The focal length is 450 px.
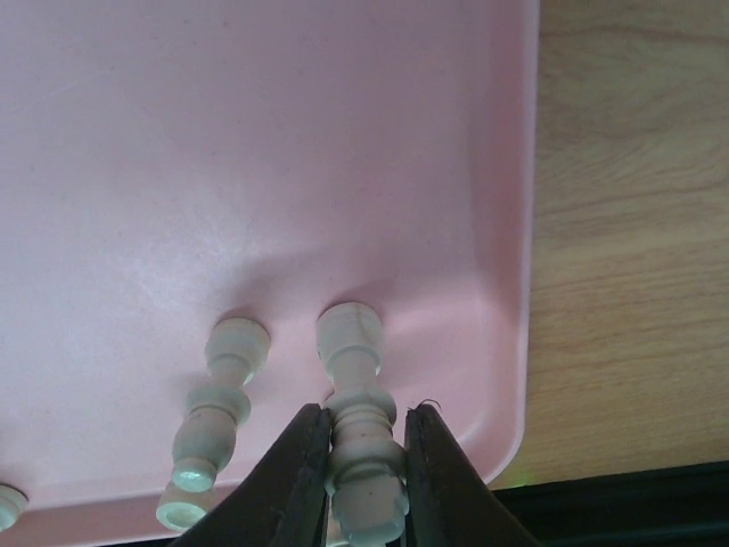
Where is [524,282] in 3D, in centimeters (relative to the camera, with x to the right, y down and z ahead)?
(3.6, 0.2, 10.1)

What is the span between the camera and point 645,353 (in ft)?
0.43

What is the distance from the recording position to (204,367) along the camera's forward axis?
0.414ft

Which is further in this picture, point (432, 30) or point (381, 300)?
point (381, 300)

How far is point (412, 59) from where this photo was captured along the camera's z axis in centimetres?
8.6

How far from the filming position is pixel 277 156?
95 millimetres

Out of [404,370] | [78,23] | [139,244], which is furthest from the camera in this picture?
[404,370]

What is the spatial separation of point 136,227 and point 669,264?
0.13m

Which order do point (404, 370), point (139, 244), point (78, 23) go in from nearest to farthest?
point (78, 23), point (139, 244), point (404, 370)

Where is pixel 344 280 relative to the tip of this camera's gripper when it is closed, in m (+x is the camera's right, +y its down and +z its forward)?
(-0.006, -0.032, 0.017)

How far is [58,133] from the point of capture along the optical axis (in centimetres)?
9.1

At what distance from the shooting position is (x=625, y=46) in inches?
3.44

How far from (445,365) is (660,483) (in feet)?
0.40

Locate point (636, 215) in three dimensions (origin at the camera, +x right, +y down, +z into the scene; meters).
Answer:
(0.066, -0.014, 0.107)

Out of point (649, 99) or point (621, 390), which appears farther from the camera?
point (621, 390)

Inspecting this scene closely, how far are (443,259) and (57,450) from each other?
13.8 cm

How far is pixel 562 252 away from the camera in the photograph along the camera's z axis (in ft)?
0.37

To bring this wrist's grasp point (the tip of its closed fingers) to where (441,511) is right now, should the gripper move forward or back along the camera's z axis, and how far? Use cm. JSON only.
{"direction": "back", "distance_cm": 4.1}

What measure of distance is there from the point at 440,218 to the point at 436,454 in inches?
2.13

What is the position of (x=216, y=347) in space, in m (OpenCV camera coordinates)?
(-0.037, 0.019, 0.112)

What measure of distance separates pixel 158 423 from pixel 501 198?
0.394ft

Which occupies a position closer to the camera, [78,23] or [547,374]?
[78,23]

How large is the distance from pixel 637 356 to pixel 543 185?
0.07 meters

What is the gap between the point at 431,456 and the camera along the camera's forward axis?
0.07m

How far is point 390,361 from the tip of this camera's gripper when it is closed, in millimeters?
33

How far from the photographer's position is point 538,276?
0.379 ft

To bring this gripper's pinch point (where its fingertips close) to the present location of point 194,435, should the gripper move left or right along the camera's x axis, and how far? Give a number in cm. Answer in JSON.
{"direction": "left", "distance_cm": 3.5}
